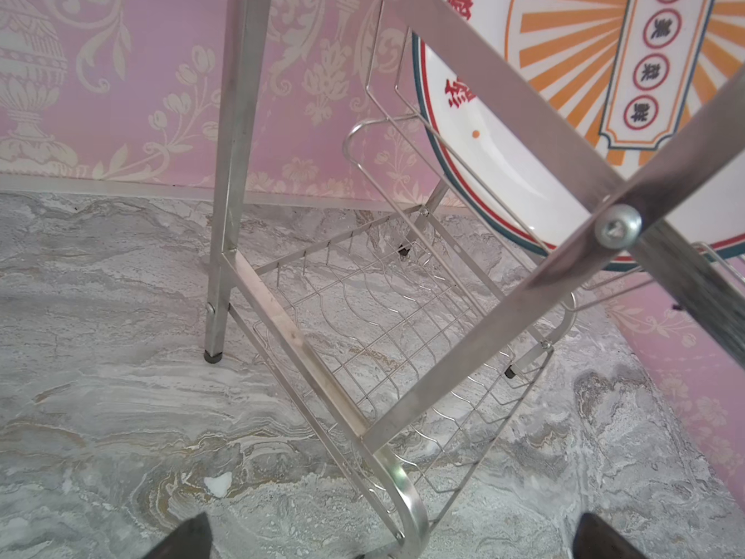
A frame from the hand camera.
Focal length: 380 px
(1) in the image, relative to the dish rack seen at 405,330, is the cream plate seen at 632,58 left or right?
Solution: right
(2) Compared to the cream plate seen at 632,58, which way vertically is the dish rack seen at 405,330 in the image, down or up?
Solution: down
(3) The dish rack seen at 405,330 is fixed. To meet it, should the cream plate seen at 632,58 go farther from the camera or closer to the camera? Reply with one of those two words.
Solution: farther
